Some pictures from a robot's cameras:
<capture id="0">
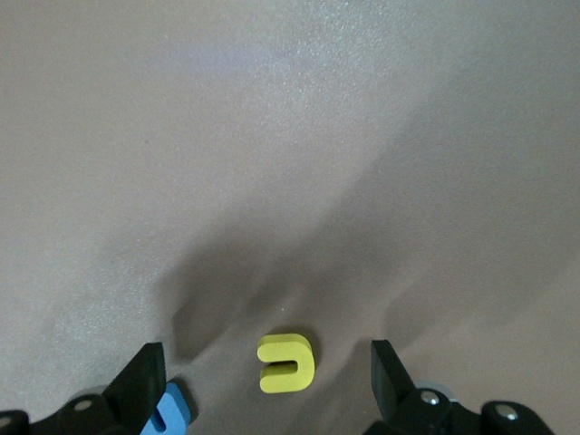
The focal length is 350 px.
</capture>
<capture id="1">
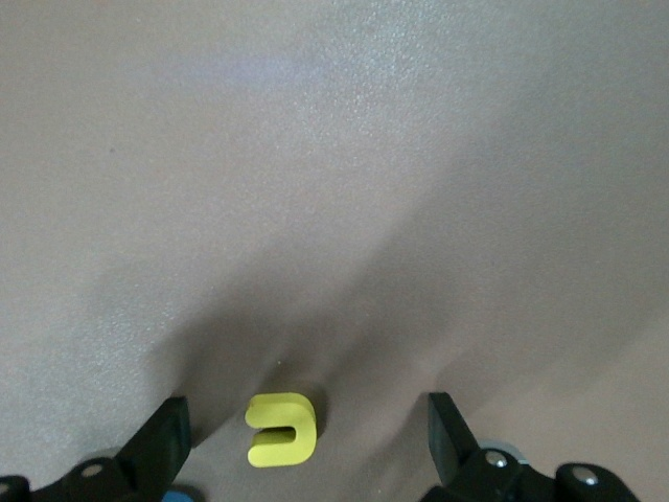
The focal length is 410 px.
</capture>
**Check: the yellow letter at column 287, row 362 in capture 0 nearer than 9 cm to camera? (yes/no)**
no

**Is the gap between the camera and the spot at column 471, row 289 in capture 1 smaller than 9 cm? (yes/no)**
no

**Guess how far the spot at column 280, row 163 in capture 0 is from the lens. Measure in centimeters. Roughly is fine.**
Roughly 15 cm.

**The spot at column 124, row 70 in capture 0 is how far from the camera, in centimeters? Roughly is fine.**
Estimated at 14 cm.

